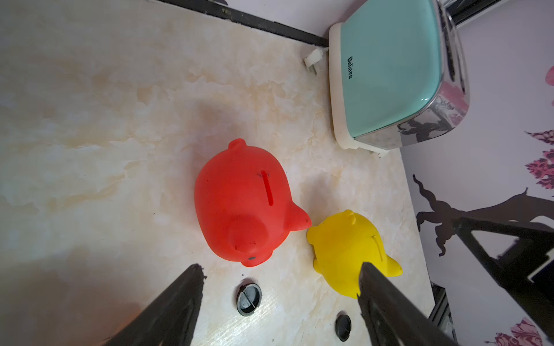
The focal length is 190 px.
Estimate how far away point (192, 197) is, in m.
0.234
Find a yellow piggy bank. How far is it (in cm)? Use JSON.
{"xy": [347, 243], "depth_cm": 27.2}
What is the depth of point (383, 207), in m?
0.493
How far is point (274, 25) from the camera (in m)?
0.381
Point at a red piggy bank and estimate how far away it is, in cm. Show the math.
Pixel: (249, 214)
Edges: (210, 160), (276, 247)
Span in pixels = √((276 − 210)² + (247 − 160)²) = 109 px
Real span ≈ 10.3 cm
Depth = focal length × real span ÷ span in pixels = 190 × 10.3 ÷ 109 = 18.0 cm
